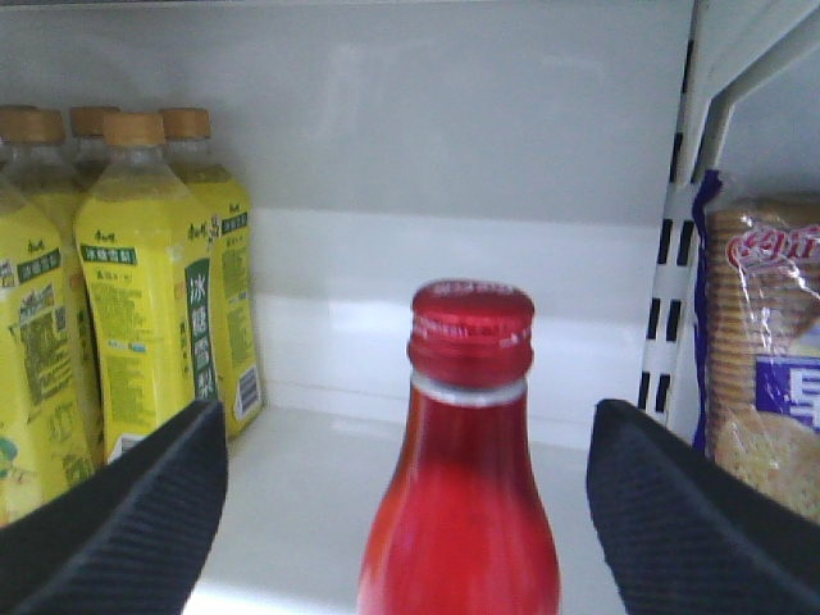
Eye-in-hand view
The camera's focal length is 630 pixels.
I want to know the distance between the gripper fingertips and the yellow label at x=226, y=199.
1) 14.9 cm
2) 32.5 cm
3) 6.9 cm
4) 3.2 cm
2)
